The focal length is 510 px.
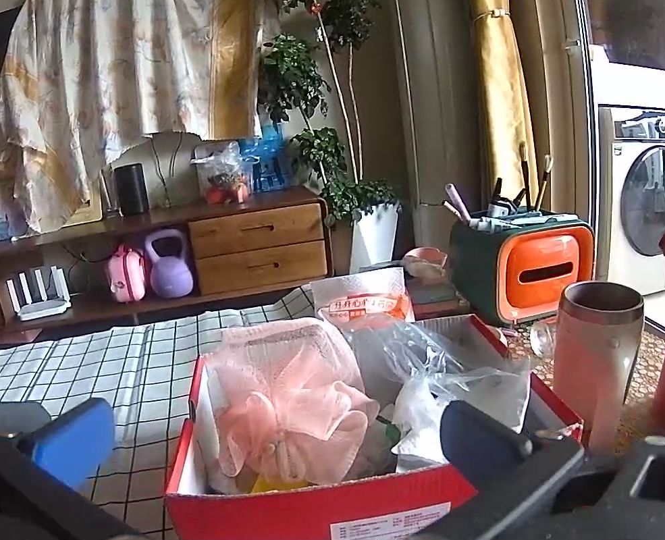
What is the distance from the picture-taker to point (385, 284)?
2.045 ft

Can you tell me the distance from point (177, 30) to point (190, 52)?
0.337 feet

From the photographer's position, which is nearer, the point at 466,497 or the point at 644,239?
the point at 466,497

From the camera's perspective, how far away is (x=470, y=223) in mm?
676

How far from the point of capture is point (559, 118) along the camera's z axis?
62.73 inches

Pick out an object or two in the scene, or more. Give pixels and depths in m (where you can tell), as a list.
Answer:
- pink steel tumbler (598, 360): 0.379 m
- crumpled clear plastic bag (433, 374)
- pink mesh bath pouf (291, 401)

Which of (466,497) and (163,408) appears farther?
(163,408)

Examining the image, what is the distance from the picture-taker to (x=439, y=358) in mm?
395

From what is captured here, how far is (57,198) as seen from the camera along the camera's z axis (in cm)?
181.9

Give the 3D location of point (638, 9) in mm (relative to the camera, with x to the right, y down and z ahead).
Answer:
(1484, -1232, 1827)

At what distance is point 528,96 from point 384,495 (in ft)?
5.551

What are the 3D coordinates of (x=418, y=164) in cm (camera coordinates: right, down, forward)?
(33.9, -40.8, 190.7)

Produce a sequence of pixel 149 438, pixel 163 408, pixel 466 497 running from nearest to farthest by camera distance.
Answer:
1. pixel 466 497
2. pixel 149 438
3. pixel 163 408

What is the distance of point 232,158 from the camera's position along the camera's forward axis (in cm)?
182.8

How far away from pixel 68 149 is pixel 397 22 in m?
1.374

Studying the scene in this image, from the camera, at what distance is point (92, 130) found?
176.8cm

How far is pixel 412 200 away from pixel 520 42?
2.485 feet

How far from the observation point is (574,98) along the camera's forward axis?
154.5 cm
